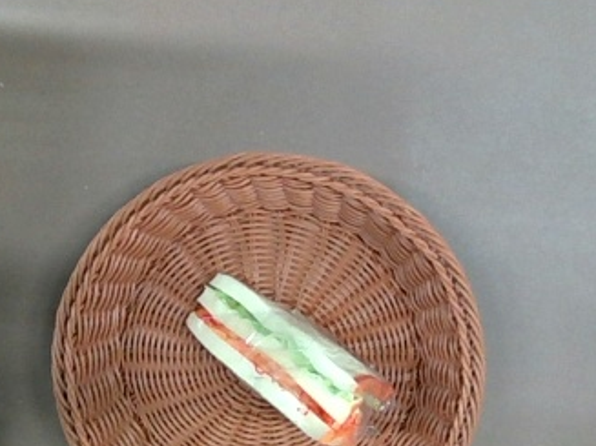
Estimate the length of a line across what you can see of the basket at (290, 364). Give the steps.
Real size ≈ 29.1 cm
Endpoints: (53, 364), (483, 364)
Size in the image = 483 - 53 = 430 px
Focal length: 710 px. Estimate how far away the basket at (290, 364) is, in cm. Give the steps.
Depth = focal length · real size / size in the image = 710 · 29.1 / 430 = 48.0 cm
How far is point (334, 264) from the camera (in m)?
0.51
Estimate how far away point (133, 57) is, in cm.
50.8
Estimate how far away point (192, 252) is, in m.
0.51
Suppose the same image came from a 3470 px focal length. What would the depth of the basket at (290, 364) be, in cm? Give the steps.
Depth = focal length · real size / size in the image = 3470 · 29.1 / 430 = 234.8 cm
